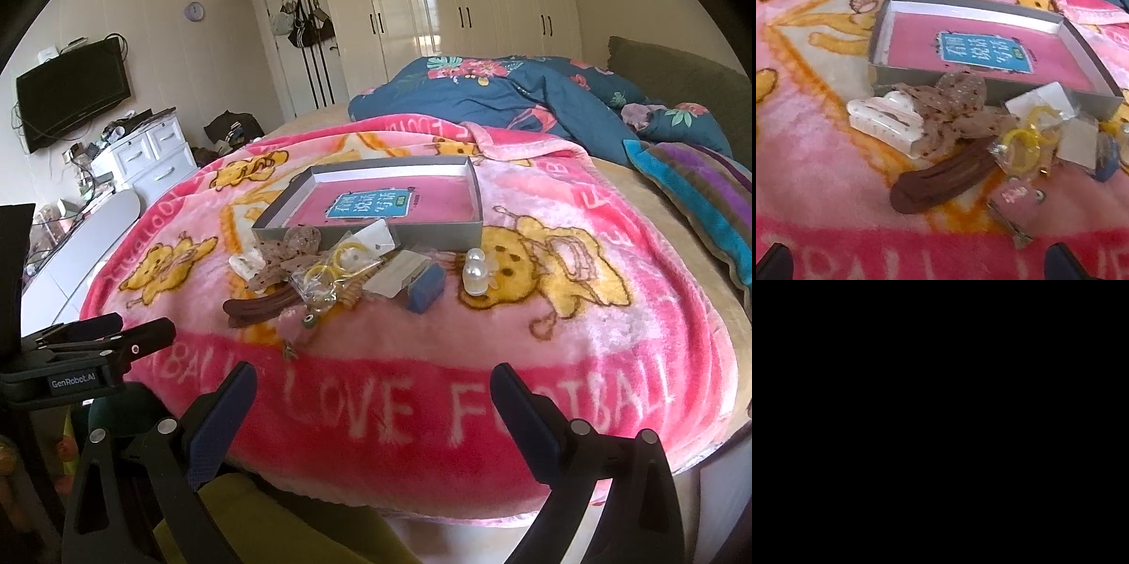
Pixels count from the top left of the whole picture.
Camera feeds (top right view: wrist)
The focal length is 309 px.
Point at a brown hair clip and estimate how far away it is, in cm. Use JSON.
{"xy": [943, 179], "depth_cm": 24.4}
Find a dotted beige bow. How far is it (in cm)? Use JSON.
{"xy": [963, 104], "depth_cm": 27.8}
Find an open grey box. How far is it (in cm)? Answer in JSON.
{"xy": [1097, 94], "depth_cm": 30.5}
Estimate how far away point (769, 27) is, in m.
0.393
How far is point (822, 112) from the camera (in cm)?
29.6
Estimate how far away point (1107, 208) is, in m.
0.247
